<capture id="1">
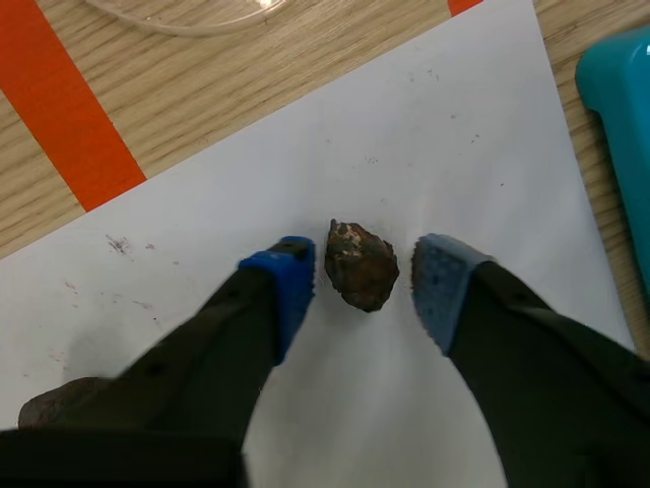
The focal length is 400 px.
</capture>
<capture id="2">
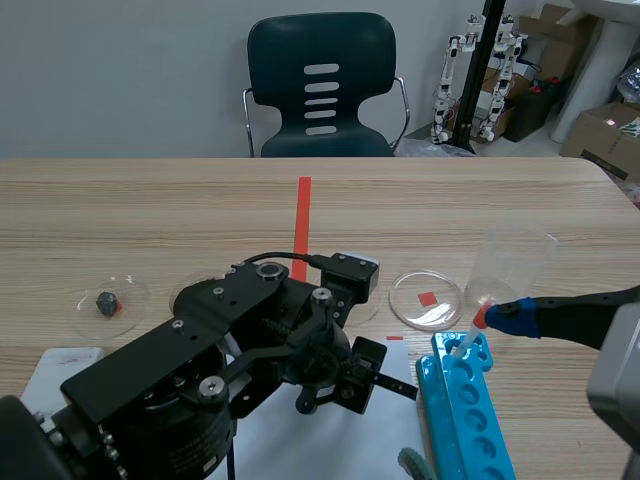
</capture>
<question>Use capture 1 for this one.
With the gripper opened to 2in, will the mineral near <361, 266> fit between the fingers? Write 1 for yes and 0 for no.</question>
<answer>1</answer>
